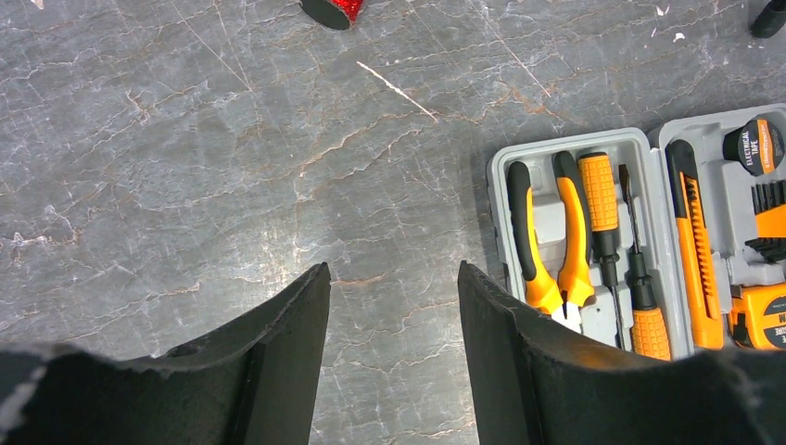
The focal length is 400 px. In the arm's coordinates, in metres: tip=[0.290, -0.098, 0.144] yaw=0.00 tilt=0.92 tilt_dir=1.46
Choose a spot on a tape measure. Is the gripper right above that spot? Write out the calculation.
Tape measure: at (757, 315)
Where the gripper would land: (370, 257)
Gap right in the picture ~ 0.289 m
Gap up in the picture ~ -0.047 m
Picture right, in the arm's axes = (cos(yaw), sin(yaw)) = (cos(0.00), sin(0.00)) = (1.000, 0.000)
Picture up, in the arm's axes = (-sin(yaw), cos(yaw)) = (0.000, 1.000)
Move = gap right * picture right + gap up * picture up = 0.289 * (1.000, 0.000) + (-0.047) * (0.000, 1.000) = (0.289, -0.047) m
Target = tip + move = (0.290, -0.098) + (0.289, -0.047) = (0.579, -0.145) m
Length of the move = sqrt(0.289**2 + (-0.047)**2) = 0.293 m
Lined up (within 0.02 m)? 0.293 >= 0.02, so no
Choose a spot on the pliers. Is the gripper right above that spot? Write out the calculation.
Pliers: at (558, 296)
Where the gripper would land: (370, 257)
Gap right in the picture ~ 0.129 m
Gap up in the picture ~ -0.028 m
Picture right, in the arm's axes = (cos(yaw), sin(yaw)) = (cos(0.00), sin(0.00)) = (1.000, 0.000)
Picture up, in the arm's axes = (-sin(yaw), cos(yaw)) = (0.000, 1.000)
Move = gap right * picture right + gap up * picture up = 0.129 * (1.000, 0.000) + (-0.028) * (0.000, 1.000) = (0.129, -0.028) m
Target = tip + move = (0.290, -0.098) + (0.129, -0.028) = (0.419, -0.126) m
Length of the move = sqrt(0.129**2 + (-0.028)**2) = 0.132 m
Lined up (within 0.02 m)? 0.132 >= 0.02, so no
